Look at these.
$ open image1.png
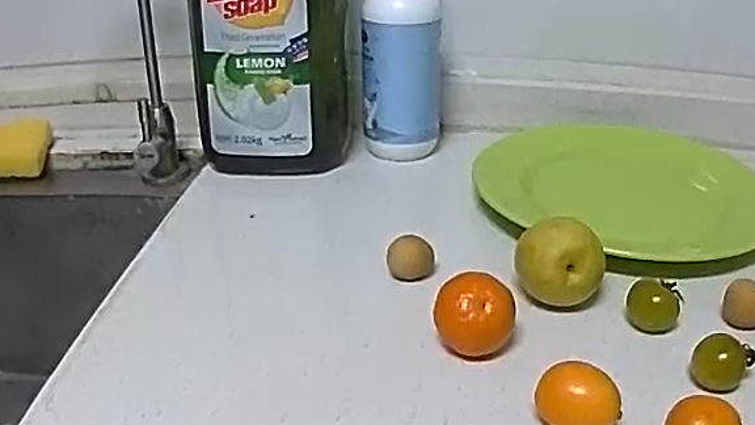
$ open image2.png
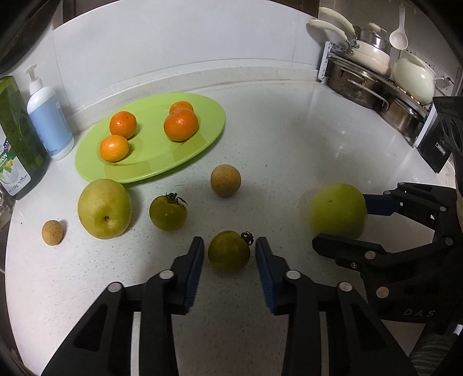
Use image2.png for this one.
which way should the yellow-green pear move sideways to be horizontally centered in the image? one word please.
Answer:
right
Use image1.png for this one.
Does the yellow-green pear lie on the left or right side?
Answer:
right
